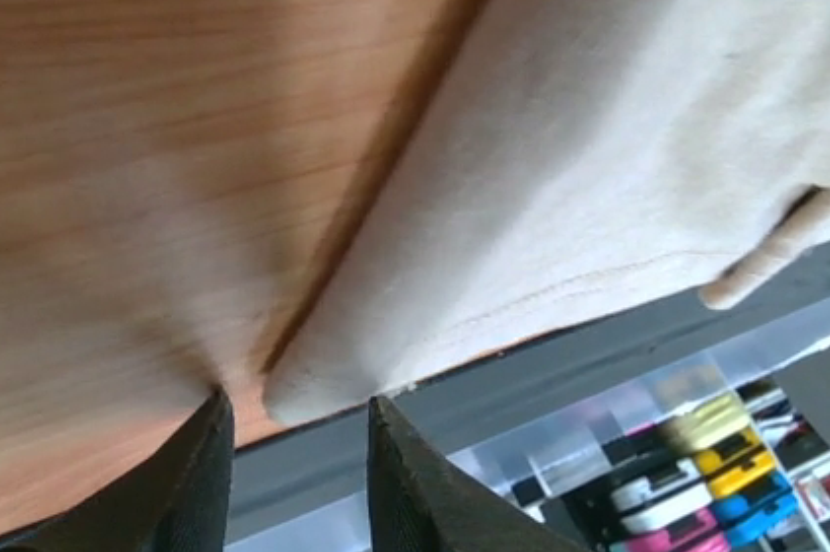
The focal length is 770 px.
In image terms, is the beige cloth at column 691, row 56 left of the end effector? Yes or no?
No.
